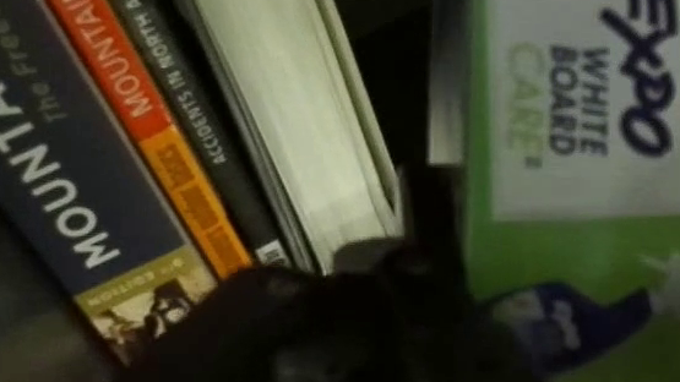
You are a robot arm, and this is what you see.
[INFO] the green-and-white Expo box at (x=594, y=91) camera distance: 0.123 m
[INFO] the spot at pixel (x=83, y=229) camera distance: 0.234 m
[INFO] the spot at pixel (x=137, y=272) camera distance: 0.249 m
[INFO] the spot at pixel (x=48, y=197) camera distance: 0.225 m
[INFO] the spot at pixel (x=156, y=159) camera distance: 0.231 m
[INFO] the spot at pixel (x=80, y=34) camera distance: 0.204 m
